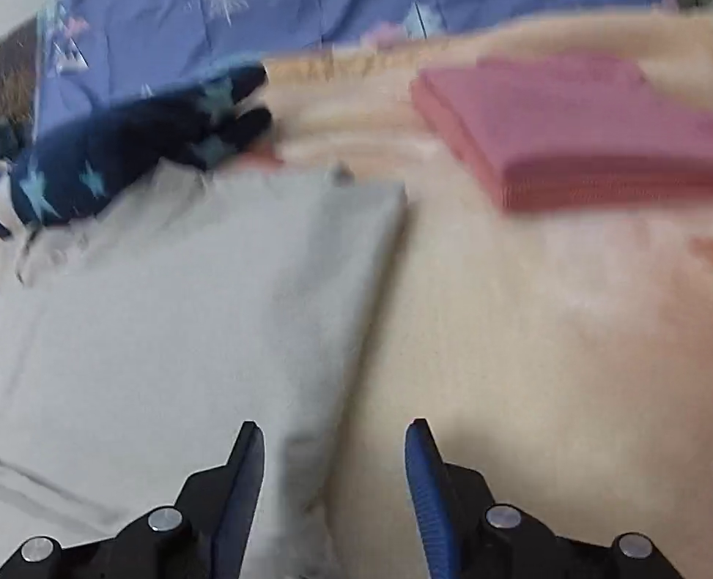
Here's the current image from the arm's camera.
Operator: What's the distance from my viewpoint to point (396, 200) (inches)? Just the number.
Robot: 8.2
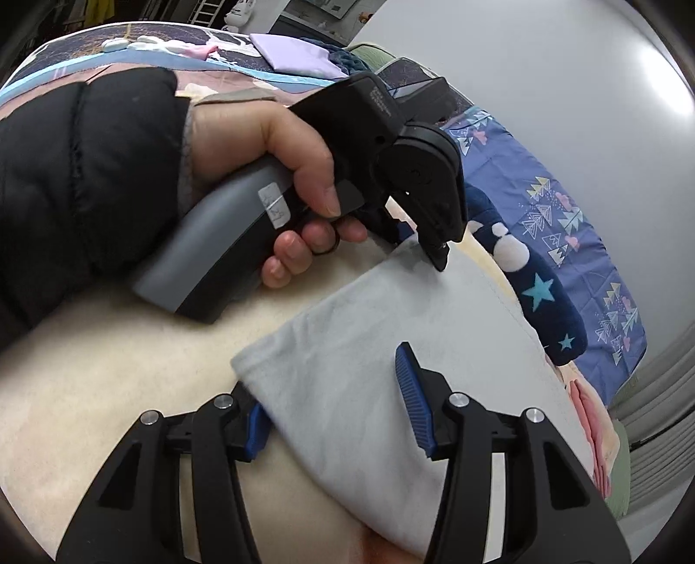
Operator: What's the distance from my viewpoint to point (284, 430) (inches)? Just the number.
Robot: 3.2
